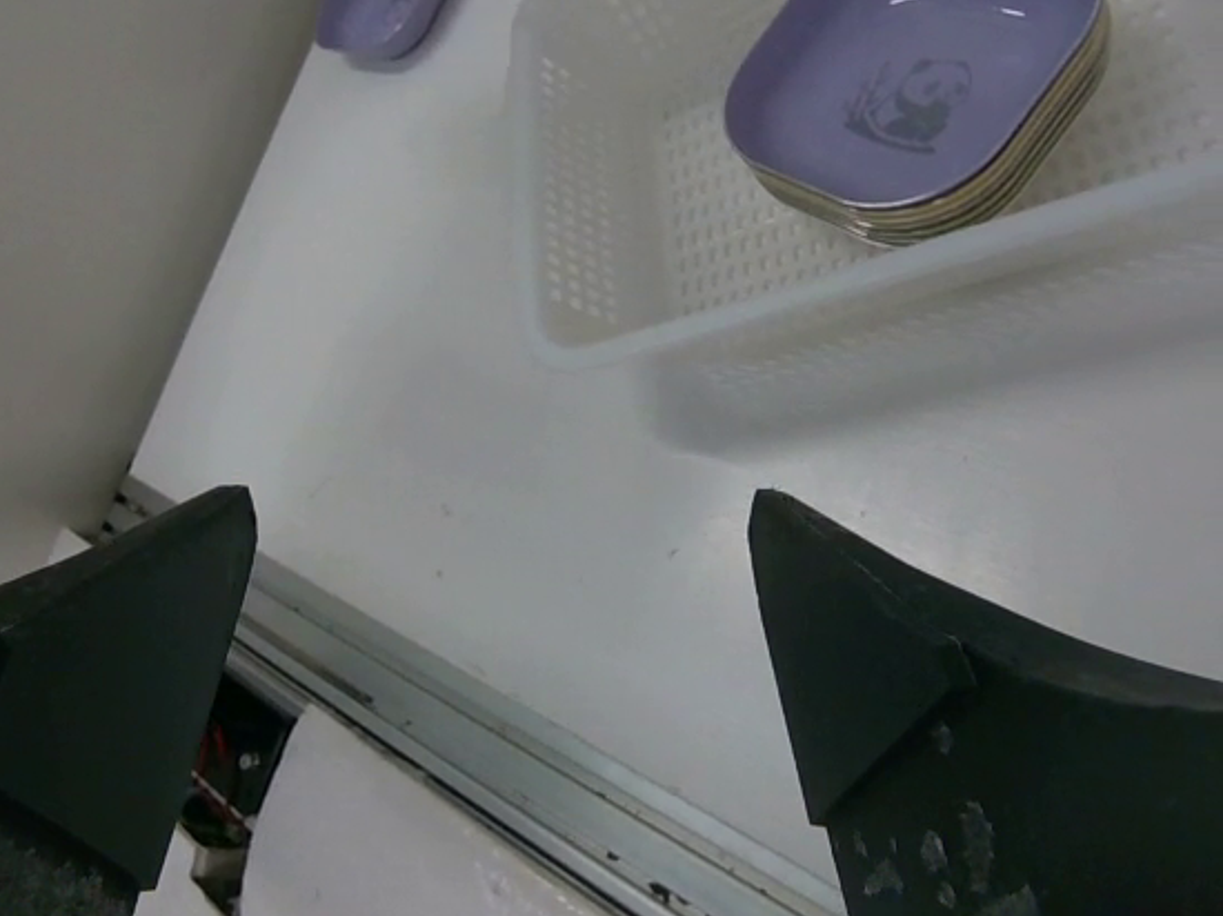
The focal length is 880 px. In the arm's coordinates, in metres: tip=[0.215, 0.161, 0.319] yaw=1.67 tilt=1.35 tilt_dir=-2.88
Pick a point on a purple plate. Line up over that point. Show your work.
Purple plate: at (915, 50)
Where the gripper would land: (934, 681)
Gap right in the picture ~ 0.057 m, ignoring height (the point only appears left of the landing spot because of the viewpoint)
Gap up in the picture ~ 0.276 m
Picture right, in the arm's axes = (cos(yaw), sin(yaw)) = (cos(1.67), sin(1.67)) = (-0.099, 0.995)
Picture up, in the arm's axes = (-sin(yaw), cos(yaw)) = (-0.995, -0.099)
Move = gap right * picture right + gap up * picture up = 0.057 * (-0.099, 0.995) + 0.276 * (-0.995, -0.099) = (-0.280, 0.029) m
Goal = tip + move = (0.215, 0.161) + (-0.280, 0.029) = (-0.065, 0.190) m
Distance to move = sqrt((-0.280)**2 + 0.029**2) = 0.281 m
Lined up to begin with (within 0.02 m)? 0.281 >= 0.02, so no
